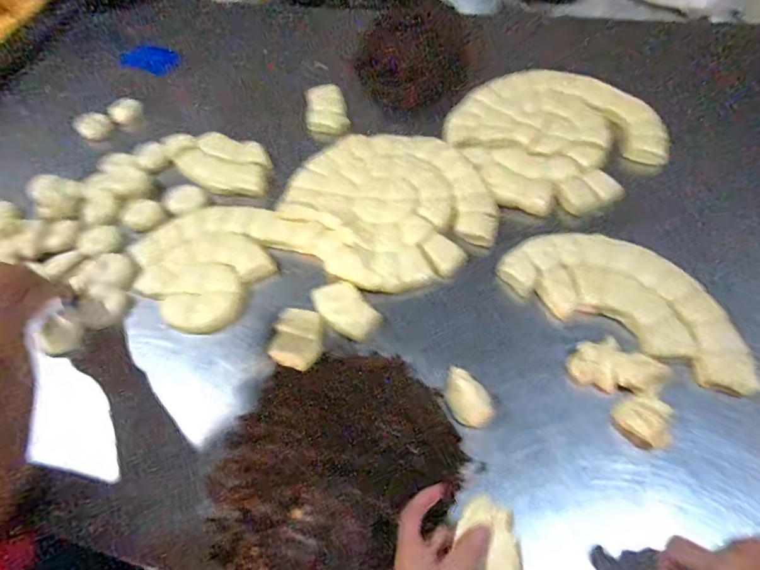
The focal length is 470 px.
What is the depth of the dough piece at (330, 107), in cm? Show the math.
Opposite edges: (327, 84), (327, 136)
Real size ≈ 10.6 cm
Size in pixels = 136 − 84 = 52 px
Depth = focal length × real size ÷ size in pixels = 470 × 10.6 ÷ 52 = 95.8 cm
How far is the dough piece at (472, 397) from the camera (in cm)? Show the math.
Opposite edges: (447, 372), (493, 417)
Real size ≈ 8.0 cm
Size in pixels = √((493 − 447)² + (417 − 372)²) = 64 px
Depth = focal length × real size ÷ size in pixels = 470 × 8.0 ÷ 64 = 58.8 cm
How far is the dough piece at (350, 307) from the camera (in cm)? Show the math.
Opposite edges: (321, 285), (368, 337)
Real size ≈ 9.8 cm
Size in pixels = √((368 − 321)² + (337 − 285)²) = 70 px
Depth = focal length × real size ÷ size in pixels = 470 × 9.8 ÷ 70 = 65.8 cm
